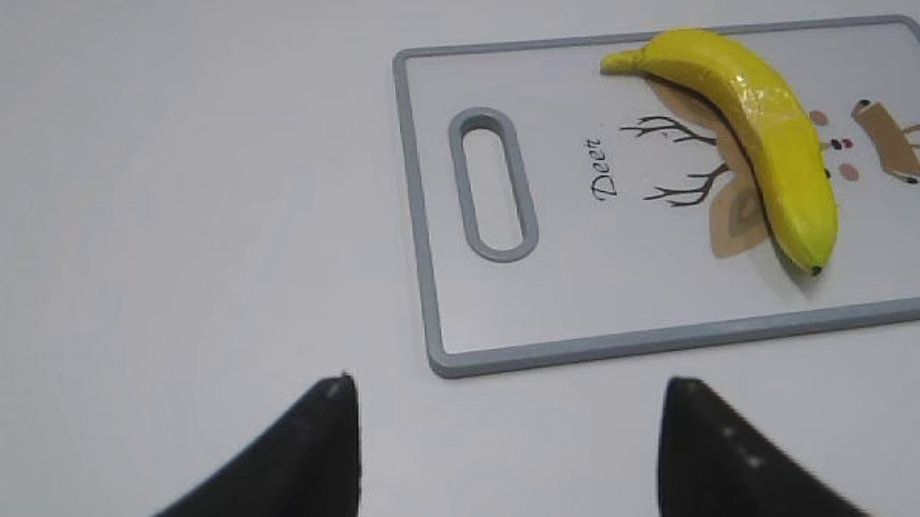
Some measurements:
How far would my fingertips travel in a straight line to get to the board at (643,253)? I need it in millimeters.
approximately 298mm
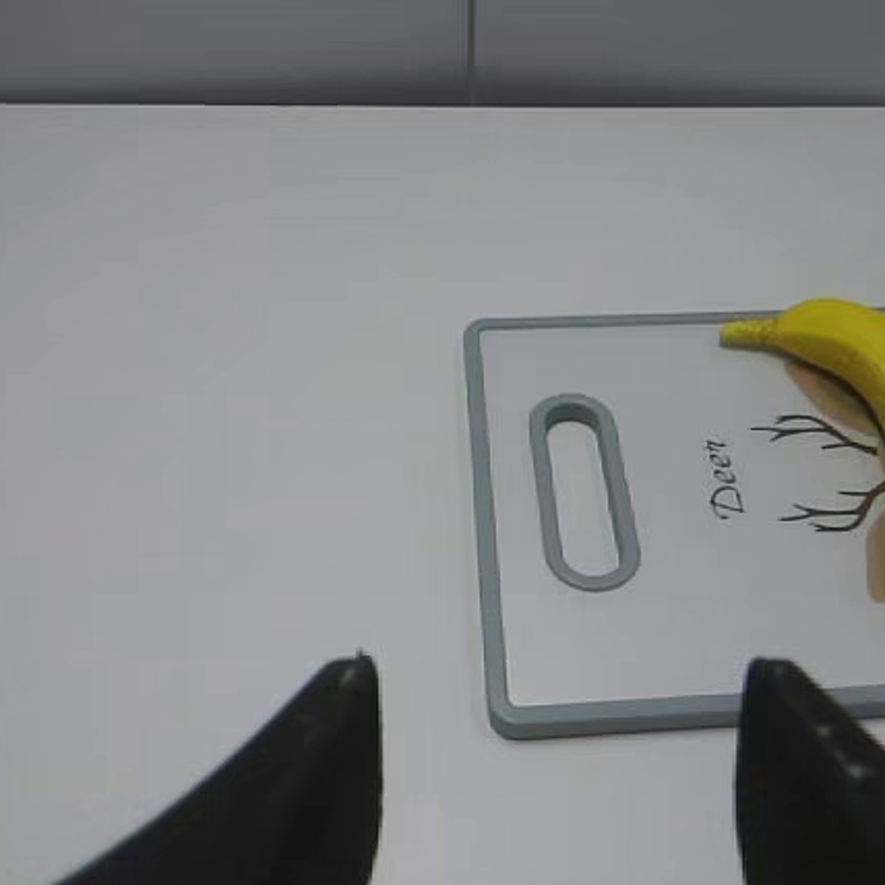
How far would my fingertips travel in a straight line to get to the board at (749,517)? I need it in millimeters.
approximately 334mm
